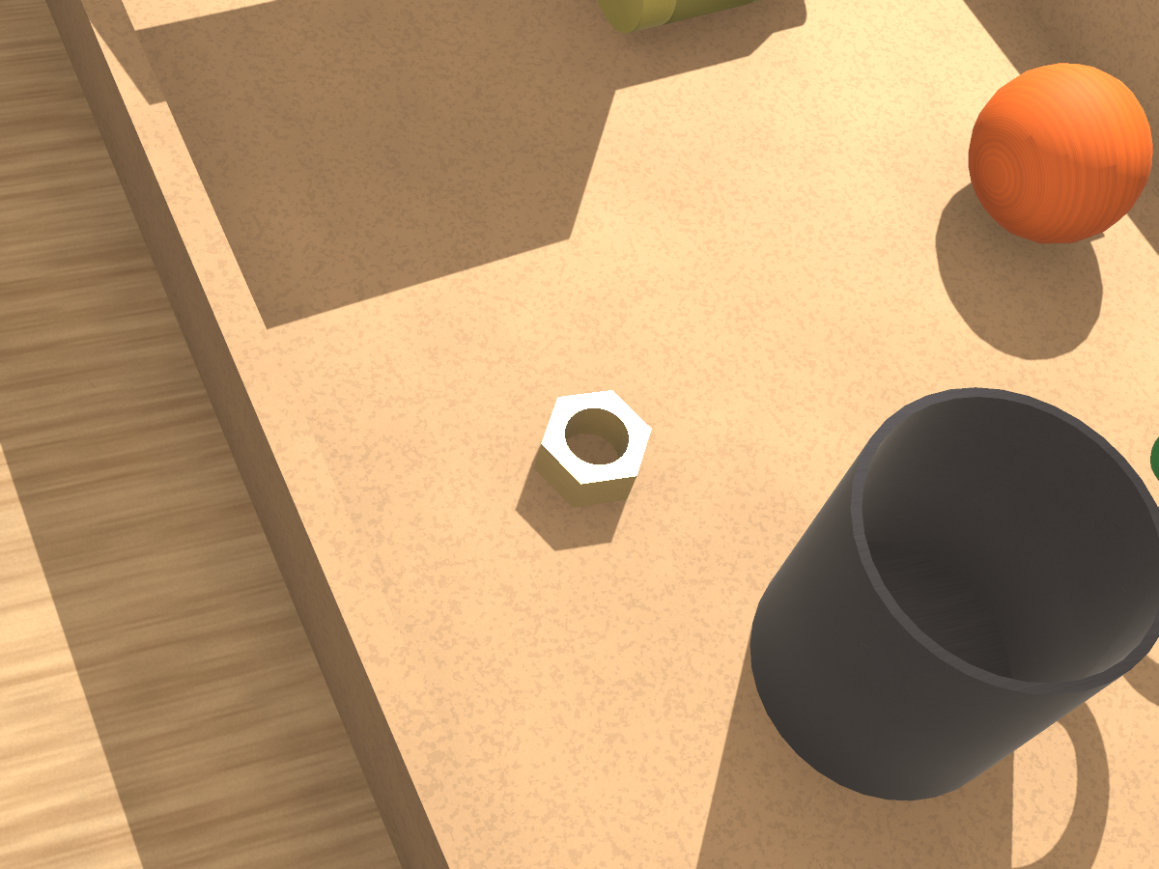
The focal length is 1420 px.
Looking at this photo, is the spot at 11,649 farther from the camera than the spot at 307,289?
Answer:
no
depth check: the nut at 604,424 vs the spot at 238,365, which is farther
Answer:
the nut at 604,424
What's the depth to the spot at 779,218, in cm?
Answer:
around 53.3 centimetres
Work out how far the spot at 354,696 is from the camera's viewpoint. Measure in cm.
Answer:
around 37.6 centimetres
Checking: how far is the spot at 929,434 from my camera right now, in cm?
Answer:
around 40.1 centimetres
The spot at 354,696 to the nut at 604,424, how far, in cm?
Answer:
around 13.4 centimetres
Could you estimate how far the spot at 640,743 is from the camera, in cm?
Answer:
around 42.3 centimetres
Find the real distance, not the image one, between the spot at 238,365 and the spot at 929,434. Measure in cm.
Answer:
around 19.3 centimetres
